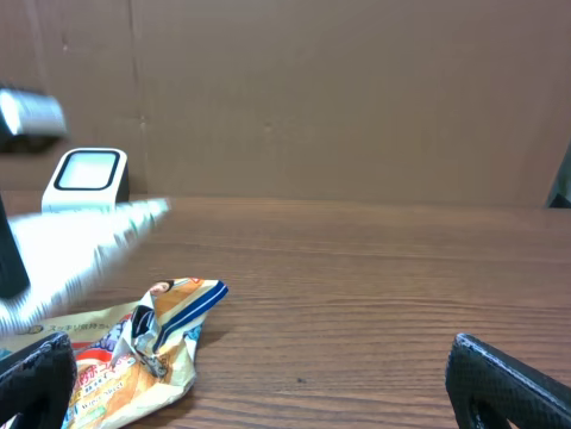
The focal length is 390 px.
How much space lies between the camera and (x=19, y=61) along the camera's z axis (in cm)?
52.9

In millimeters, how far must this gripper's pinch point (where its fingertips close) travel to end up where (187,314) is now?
223

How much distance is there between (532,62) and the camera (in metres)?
0.57

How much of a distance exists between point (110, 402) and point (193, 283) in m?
0.11

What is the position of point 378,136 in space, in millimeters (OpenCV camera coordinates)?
(144, -121, 610)

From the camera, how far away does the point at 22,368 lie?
0.234 ft

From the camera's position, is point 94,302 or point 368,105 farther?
point 368,105

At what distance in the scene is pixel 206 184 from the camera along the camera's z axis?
0.63 m

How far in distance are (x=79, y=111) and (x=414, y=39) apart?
503mm

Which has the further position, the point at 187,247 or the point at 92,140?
the point at 92,140

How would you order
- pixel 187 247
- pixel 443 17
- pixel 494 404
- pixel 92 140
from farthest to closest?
pixel 92 140, pixel 443 17, pixel 187 247, pixel 494 404

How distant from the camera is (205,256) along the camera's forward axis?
468mm

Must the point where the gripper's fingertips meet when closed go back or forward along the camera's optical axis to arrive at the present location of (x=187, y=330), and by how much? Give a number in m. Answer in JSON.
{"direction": "forward", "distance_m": 0.200}

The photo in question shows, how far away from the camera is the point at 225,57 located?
546 mm

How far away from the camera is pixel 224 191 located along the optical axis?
63.5 centimetres

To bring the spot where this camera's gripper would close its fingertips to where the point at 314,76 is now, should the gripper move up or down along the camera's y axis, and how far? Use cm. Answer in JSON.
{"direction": "up", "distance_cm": 23.5}

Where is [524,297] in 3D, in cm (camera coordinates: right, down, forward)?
(26.0, 9.1, 43.9)

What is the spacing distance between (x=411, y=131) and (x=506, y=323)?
1.047ft

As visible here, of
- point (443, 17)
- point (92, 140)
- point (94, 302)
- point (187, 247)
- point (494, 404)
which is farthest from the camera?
point (92, 140)

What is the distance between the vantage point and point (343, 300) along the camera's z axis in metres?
0.41

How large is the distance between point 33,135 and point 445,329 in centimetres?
38.2

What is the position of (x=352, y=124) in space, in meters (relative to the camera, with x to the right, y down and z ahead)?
(0.102, -0.138, 0.600)

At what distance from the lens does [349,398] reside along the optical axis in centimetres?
30.2

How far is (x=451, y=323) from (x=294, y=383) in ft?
0.58

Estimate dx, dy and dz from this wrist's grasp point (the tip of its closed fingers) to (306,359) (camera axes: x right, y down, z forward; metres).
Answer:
(0.024, 0.089, 0.238)

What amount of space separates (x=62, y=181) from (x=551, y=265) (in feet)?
2.06

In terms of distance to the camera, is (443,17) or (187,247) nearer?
(187,247)
